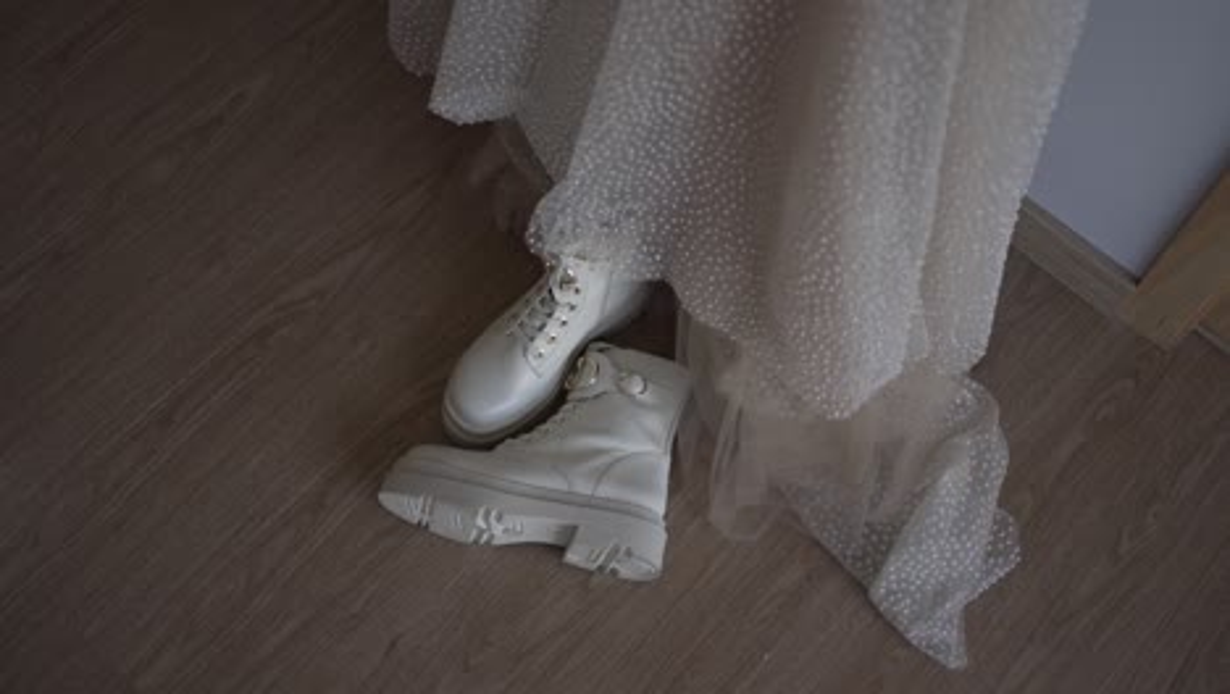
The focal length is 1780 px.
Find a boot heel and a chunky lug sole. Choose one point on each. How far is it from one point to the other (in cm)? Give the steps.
Boot heel: pixel (618, 548), depth ≈ 161.7 cm
Chunky lug sole: pixel (529, 519), depth ≈ 163.9 cm
Difference across the image ≈ 8.6 cm
Depth difference = 163.9 − 161.7 = 2.2 cm
Total distance = √(difference across the image² + depth difference²) = √(8.6² + 2.2²) = 8.9 cm
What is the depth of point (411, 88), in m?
1.912
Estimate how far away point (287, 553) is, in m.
1.695
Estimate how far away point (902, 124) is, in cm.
126.4
